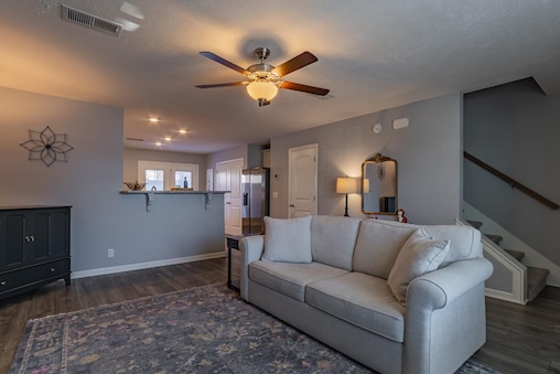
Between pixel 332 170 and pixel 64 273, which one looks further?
pixel 332 170

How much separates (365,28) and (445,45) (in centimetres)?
80

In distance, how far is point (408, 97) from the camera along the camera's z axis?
12.5ft

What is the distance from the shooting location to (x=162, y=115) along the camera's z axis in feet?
15.8

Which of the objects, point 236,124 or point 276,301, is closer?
point 276,301

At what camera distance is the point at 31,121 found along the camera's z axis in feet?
12.5

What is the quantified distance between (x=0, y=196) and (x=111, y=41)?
102 inches

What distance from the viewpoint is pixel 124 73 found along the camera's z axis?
317 centimetres

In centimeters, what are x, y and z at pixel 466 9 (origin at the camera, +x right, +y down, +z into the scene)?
(130, -122, 200)

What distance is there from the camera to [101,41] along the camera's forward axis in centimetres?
254

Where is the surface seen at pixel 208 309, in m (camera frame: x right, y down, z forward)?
(-0.69, 1.20, 2.84)

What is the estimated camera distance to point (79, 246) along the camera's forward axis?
13.2 ft

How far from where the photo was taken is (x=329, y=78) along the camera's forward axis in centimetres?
325

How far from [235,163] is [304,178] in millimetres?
2907

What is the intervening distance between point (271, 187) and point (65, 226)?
3971mm

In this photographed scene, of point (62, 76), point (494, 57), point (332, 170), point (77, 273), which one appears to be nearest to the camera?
point (494, 57)

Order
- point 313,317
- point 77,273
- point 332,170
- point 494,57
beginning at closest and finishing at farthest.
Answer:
point 313,317, point 494,57, point 77,273, point 332,170

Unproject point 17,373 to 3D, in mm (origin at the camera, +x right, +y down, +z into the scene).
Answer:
(-1644, 1172, 1863)

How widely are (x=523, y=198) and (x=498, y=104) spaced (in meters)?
1.35

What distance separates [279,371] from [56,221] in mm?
3211

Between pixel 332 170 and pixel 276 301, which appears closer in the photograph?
pixel 276 301

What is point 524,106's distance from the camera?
381 cm

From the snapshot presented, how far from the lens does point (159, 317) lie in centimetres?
268
